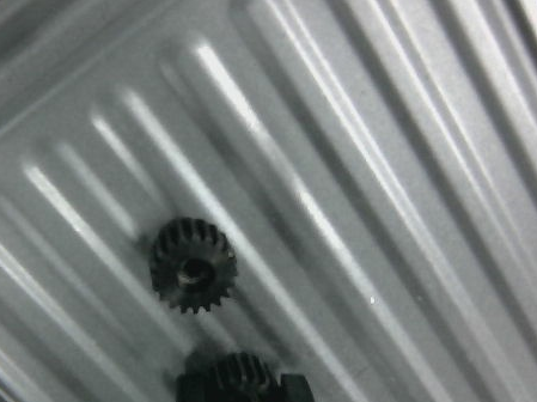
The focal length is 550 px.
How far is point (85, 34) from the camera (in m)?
0.12
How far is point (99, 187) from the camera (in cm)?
13.4
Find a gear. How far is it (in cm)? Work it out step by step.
Pixel: (194, 269)
Edge pixels: (193, 219), (193, 311)
Size in pixels = 311 - 219 = 92 px
True size ≈ 2.2 cm
Depth = focal length · true size / size in pixels = 550 · 2.2 / 92 = 13.2 cm
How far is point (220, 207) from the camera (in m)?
0.14
